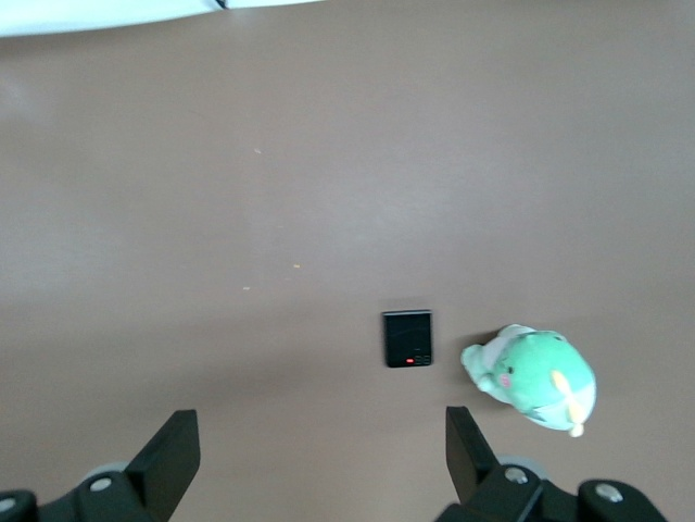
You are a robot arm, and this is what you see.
- Along the viewing direction, how far away is point [442, 67]?
- Point [442, 67] has a depth from the camera of 61.1 cm.
- Could you estimate how far point [232, 480] is from the camera?
- Measured from the camera, point [232, 480] is 63.4 cm away.
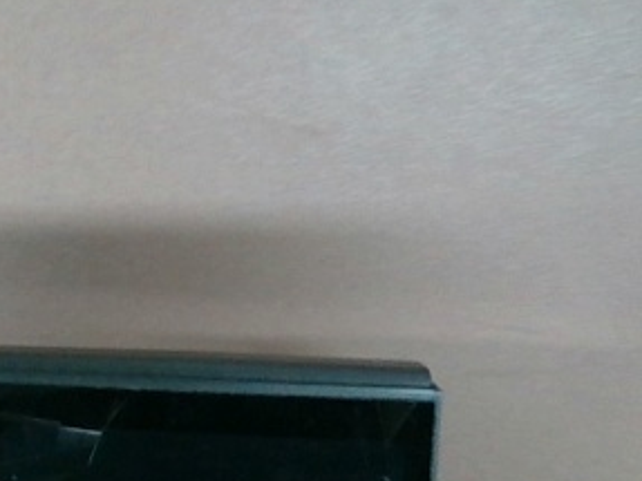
- Along the viewing direction, how far away is point [338, 421]?
- Point [338, 421] has a depth from the camera of 13.8 cm.
- Could you estimate how far point [124, 182] is from the camera?
- Measured from the camera, point [124, 182] is 19.4 cm away.
